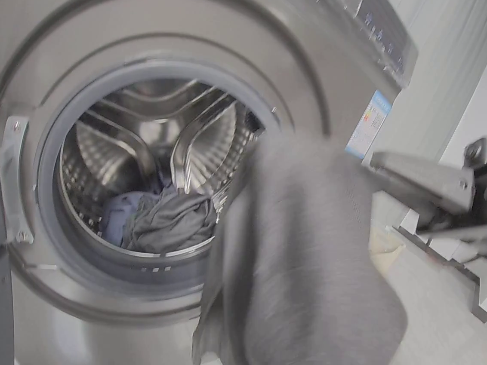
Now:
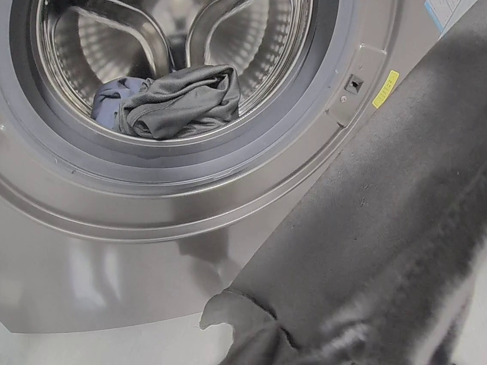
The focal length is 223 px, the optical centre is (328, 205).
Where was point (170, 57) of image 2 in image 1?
[157, 163]
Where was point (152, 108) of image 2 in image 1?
[156, 235]
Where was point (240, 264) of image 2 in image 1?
hidden
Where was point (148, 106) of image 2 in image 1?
[153, 234]
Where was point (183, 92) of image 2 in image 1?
[177, 220]
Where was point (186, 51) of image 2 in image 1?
[171, 161]
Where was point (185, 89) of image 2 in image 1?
[178, 217]
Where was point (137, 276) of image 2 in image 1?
[150, 345]
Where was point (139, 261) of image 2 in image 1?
[152, 336]
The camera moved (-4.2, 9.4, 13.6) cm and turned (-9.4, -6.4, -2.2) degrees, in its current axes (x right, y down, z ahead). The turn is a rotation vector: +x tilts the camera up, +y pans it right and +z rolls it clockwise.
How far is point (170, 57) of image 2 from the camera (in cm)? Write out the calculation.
Match in image 1: (157, 163)
Lens distortion: too large to triangulate
Depth ≈ 30.2 cm
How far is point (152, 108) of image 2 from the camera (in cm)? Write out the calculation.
Match in image 1: (156, 235)
Lens distortion: too large to triangulate
Depth ≈ 19.7 cm
